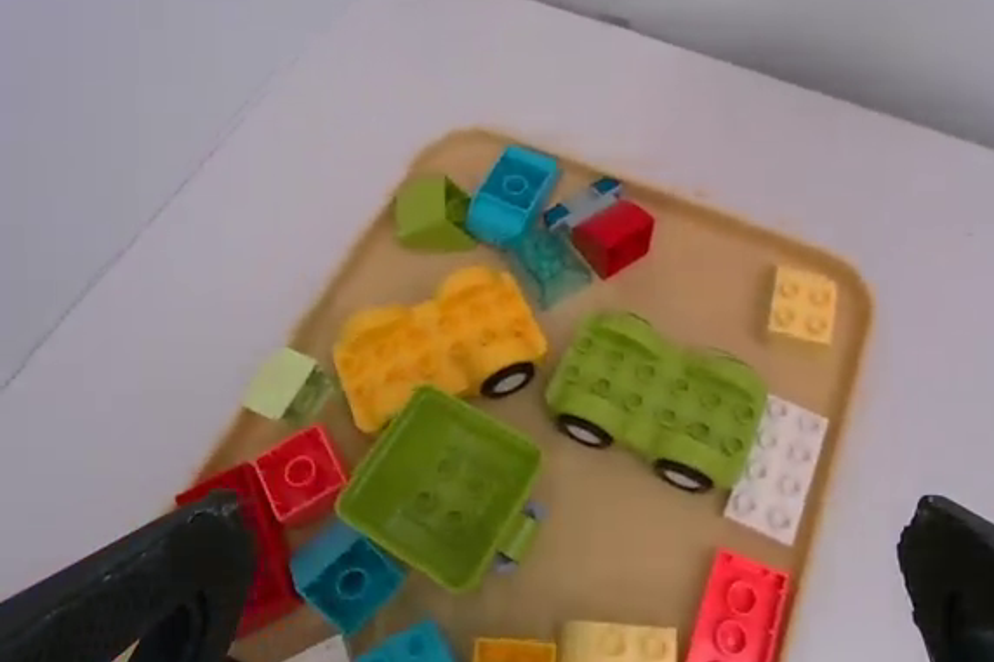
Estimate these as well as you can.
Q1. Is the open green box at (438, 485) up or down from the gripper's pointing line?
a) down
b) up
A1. a

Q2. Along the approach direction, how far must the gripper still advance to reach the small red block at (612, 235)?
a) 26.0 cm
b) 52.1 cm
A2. a

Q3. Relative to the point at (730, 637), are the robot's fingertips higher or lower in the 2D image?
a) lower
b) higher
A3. b

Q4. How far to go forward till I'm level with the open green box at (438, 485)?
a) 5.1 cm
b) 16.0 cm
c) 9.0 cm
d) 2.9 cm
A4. b

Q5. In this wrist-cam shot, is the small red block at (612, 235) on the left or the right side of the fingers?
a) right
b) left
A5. a

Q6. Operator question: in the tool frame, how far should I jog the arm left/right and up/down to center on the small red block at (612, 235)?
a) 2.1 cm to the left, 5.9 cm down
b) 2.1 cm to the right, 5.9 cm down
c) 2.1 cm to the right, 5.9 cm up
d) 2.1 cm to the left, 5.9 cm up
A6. b

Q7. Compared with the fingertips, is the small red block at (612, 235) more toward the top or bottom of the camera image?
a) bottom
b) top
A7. b

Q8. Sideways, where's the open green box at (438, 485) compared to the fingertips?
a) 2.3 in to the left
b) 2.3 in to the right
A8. a

